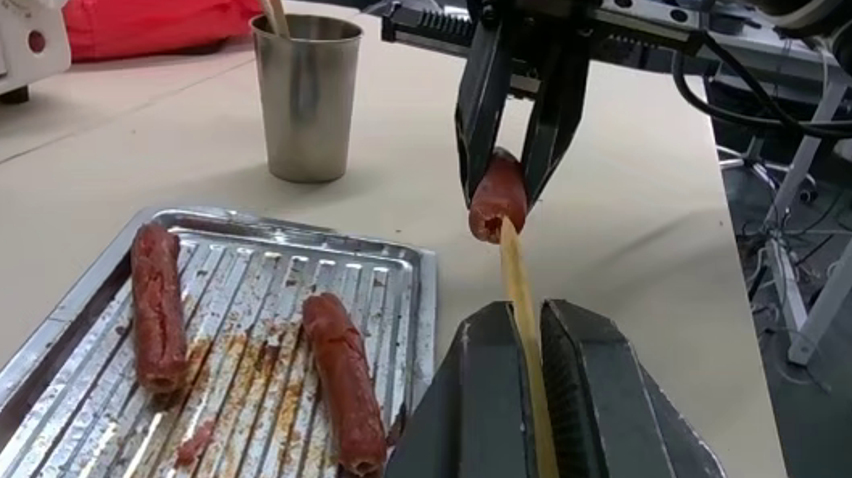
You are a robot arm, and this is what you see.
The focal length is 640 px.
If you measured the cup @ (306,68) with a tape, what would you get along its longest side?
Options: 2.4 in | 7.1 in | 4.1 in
4.1 in
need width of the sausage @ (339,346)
0.6 in
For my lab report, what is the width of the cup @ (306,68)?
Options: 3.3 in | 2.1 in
2.1 in
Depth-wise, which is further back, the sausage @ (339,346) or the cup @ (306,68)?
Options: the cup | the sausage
the cup
